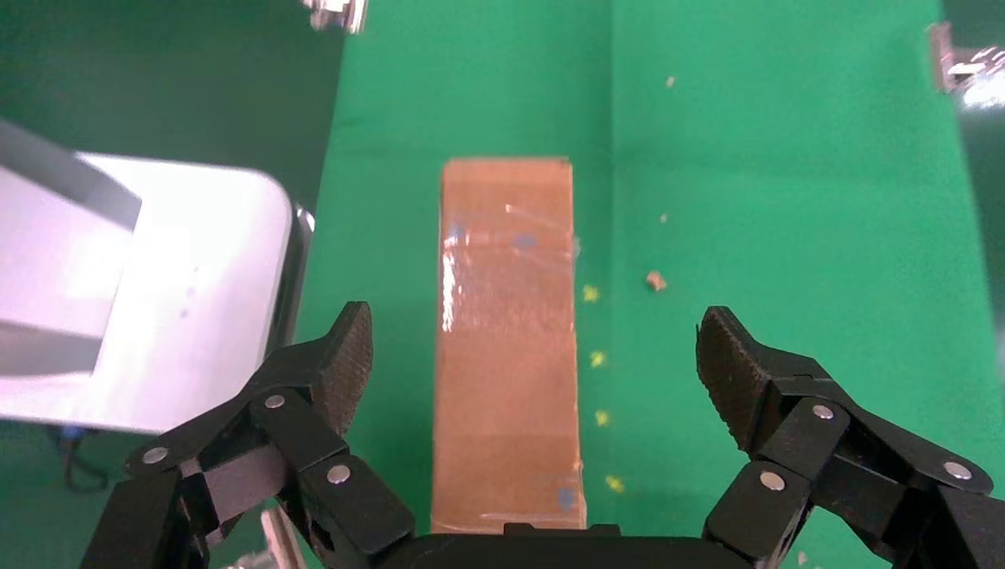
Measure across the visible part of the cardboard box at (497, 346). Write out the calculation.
Real span: about 5.2 cm
Endpoints: (437, 346), (575, 346)
Apparent span = 575 - 437 = 138 px
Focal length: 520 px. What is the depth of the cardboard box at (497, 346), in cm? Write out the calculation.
Depth = focal length * real span / apparent span = 520 * 5.2 / 138 = 19.6 cm
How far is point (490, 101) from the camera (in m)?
0.51
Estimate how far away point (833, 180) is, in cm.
47.4
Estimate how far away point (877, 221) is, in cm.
46.3
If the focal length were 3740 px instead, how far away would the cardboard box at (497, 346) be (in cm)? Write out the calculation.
Depth = focal length * real span / apparent span = 3740 * 5.2 / 138 = 140.9 cm
